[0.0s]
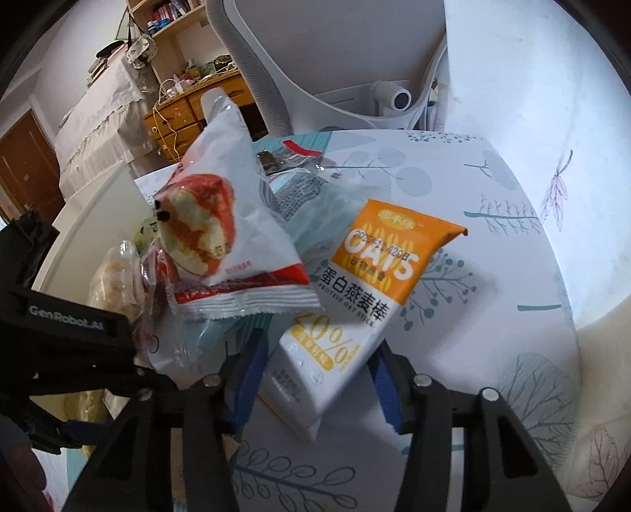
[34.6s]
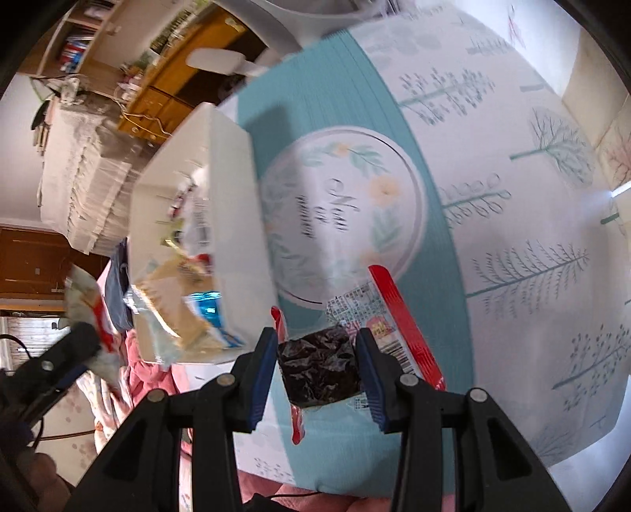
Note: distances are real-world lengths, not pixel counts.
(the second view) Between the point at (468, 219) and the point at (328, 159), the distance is 15.4 cm.
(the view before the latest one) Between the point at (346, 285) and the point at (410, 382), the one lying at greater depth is the point at (346, 285).
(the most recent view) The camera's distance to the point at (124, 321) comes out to 74.5 cm.
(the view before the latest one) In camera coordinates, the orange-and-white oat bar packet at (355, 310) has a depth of 10.0 cm.
